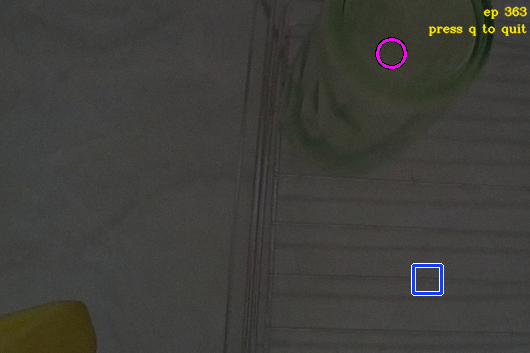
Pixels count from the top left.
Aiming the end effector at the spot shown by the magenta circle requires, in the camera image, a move up.
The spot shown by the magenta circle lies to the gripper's right.
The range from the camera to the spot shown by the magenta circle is 16 centimetres.
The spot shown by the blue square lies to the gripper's right.
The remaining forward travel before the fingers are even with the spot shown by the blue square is 17 centimetres.
